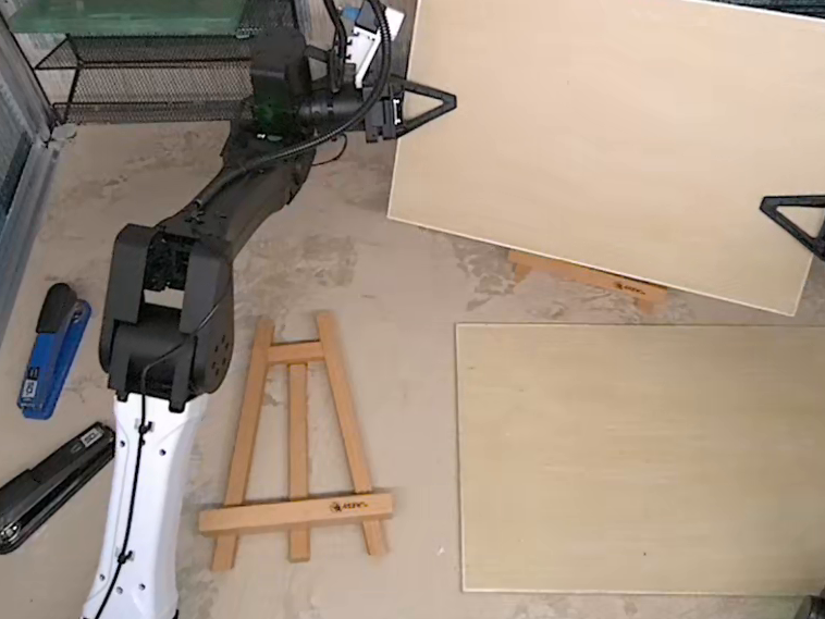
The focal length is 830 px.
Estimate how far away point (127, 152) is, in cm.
119.8
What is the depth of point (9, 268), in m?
1.103
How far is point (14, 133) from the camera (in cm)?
121.2
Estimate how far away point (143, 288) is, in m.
0.649
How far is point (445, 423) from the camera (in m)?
0.925
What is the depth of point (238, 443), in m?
0.893
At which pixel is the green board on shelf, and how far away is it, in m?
(60, 7), 1.003 m
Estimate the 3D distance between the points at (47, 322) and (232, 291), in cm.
40.5
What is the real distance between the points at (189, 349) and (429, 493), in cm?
35.4
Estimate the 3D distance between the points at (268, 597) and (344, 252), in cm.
41.2
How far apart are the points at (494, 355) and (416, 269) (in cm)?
15.4
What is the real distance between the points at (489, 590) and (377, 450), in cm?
18.4
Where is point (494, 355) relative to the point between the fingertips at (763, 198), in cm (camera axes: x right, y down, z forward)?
-25.8, 18.8, 14.0
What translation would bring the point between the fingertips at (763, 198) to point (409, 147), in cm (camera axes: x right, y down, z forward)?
-35.9, -5.7, 10.0
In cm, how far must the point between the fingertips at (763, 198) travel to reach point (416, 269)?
42.4
